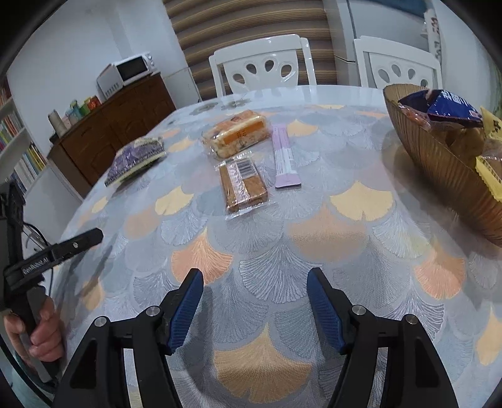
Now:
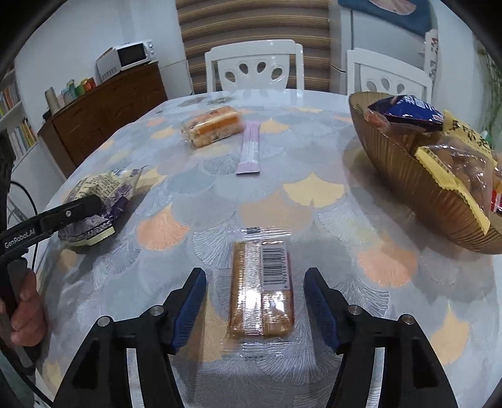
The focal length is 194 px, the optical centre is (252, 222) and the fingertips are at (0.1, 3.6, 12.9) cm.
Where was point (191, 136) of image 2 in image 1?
[215, 147]
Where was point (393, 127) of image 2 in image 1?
[434, 125]
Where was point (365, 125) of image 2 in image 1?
[410, 126]
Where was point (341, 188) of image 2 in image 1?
[389, 196]
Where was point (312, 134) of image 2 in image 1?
[344, 134]
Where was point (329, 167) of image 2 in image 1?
[371, 171]
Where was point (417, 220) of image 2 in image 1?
[461, 222]
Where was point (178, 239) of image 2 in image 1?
[222, 271]
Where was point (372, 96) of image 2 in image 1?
[400, 89]
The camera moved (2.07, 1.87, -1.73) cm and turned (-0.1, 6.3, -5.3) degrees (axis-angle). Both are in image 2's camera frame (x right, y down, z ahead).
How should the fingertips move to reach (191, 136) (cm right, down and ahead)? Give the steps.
In image 1: (215, 147)
Lens distortion: too large to triangulate
Estimated depth ≈ 22.3 cm
Right of the camera ≈ -7.8 cm
Down from the camera ≈ -11.1 cm
Offset = (right, down, depth) - fingertips = (-7.8, -11.1, 22.3) - (0.1, 3.6, 12.9) = (-7.9, -14.7, 9.4) cm
Would the fingertips close on that exact spot? no
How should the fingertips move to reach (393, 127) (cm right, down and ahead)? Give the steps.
In image 1: (434, 125)
Lens distortion: too large to triangulate
Estimated depth ≈ 12.5 cm
Right of the camera ≈ 12.8 cm
Down from the camera ≈ -8.6 cm
Offset = (right, down, depth) - fingertips = (12.8, -8.6, 12.5) - (0.1, 3.6, 12.9) = (12.7, -12.2, -0.4) cm
Would the fingertips close on that exact spot? no
